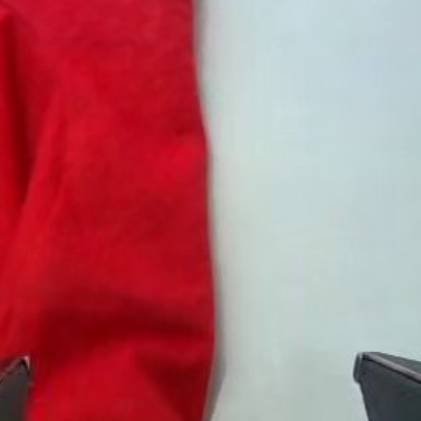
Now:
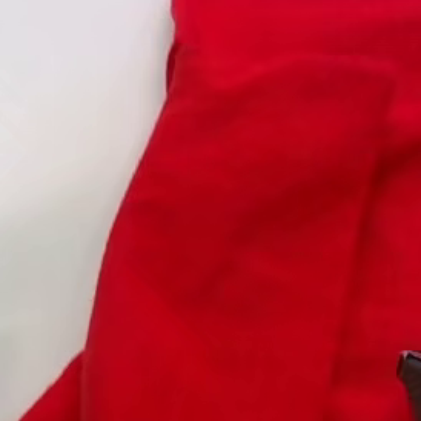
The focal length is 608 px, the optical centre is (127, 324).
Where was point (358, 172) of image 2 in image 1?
out of view
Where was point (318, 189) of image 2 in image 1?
out of view
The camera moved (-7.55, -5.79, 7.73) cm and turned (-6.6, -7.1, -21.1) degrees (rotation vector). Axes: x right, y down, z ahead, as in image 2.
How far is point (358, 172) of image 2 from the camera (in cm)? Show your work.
Same point in image 1: out of view, so can't triangulate
Depth ≈ 11.7 cm
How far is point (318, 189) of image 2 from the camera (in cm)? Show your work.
Same point in image 1: out of view, so can't triangulate
Depth ≈ 11.6 cm
